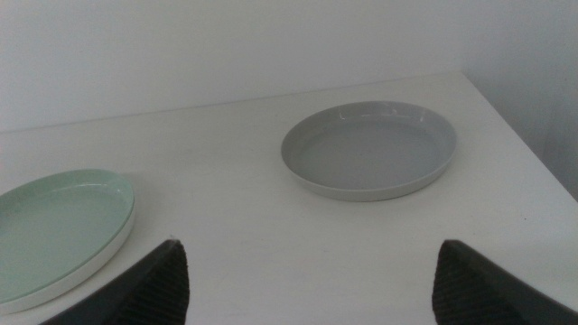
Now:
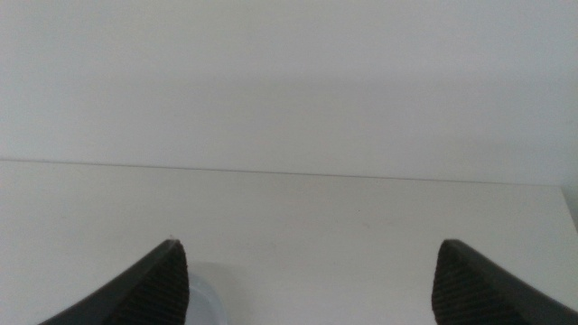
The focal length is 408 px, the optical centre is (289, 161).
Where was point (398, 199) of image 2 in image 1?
[314, 97]
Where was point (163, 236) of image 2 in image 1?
[67, 157]
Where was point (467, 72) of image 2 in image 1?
out of view
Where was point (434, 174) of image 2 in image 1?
[347, 76]
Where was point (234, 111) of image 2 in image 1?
[138, 30]
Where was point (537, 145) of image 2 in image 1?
[431, 25]
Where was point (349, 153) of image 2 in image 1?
[262, 65]
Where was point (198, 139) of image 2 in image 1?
[106, 73]
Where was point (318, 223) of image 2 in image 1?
[235, 124]
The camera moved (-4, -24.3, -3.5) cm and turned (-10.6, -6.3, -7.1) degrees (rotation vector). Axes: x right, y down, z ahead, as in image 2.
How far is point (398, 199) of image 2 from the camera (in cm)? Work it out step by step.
Match in image 1: (314, 97)
Lens distortion: small
Without the rotation = (314, 97) rotated by (10.6, 6.3, 7.1) degrees = (375, 22)
Shift in y = 22 − 199 = -177 px
Pixels from centre = 22 − 161 = -139 px
Depth = (focal length × move down − pixels from centre × move ahead) ÷ shift = (408 × (-24.3) − (-139) × (-3.5)) ÷ (-177) = (-9914.4 − 486.5) ÷ (-177) = -10400.9 ÷ (-177) = 58.8 cm
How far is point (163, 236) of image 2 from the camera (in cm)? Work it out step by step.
Match in image 1: (67, 157)
Lens distortion: small
Without the rotation = (67, 157) rotated by (10.6, 6.3, 7.1) degrees = (124, 59)
Shift in y = 59 − 236 = -177 px
Pixels from centre = 59 − 161 = -102 px
Depth = (focal length × move down − pixels from centre × move ahead) ÷ shift = (408 × (-24.3) − (-102) × (-3.5)) ÷ (-177) = (-9914.4 − 357) ÷ (-177) = -10271.4 ÷ (-177) = 58.0 cm
